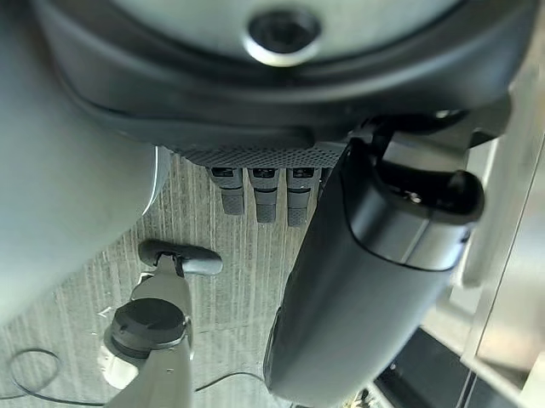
* **camera-to-pixel [60, 353] distance:** 65.5 centimeters.
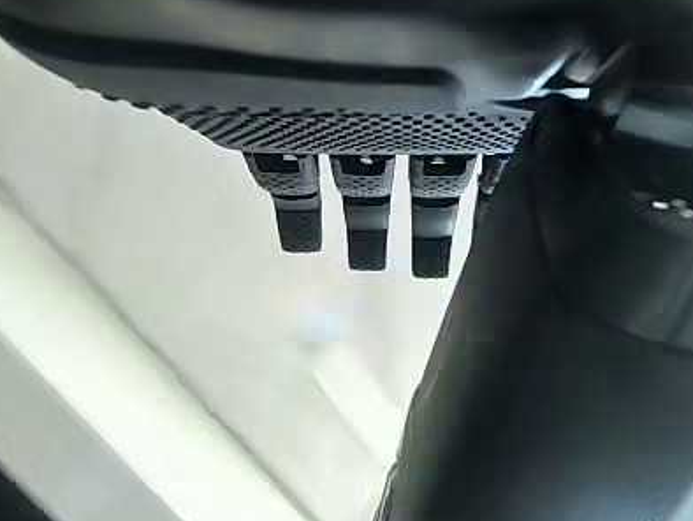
* **camera-to-pixel [415, 498] distance:** 8.5 centimeters.
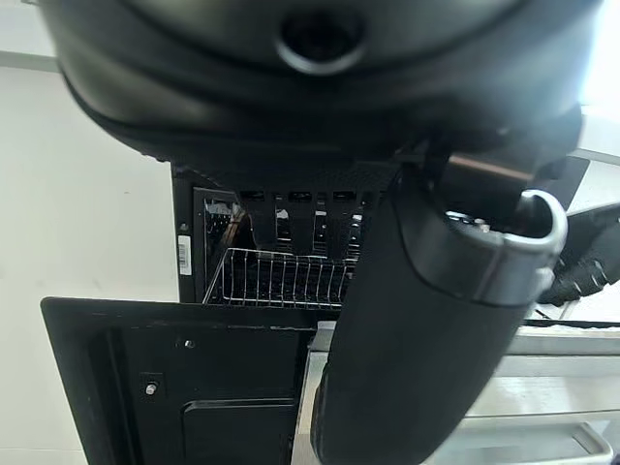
* **camera-to-pixel [184, 120] distance:** 5.3 centimeters.
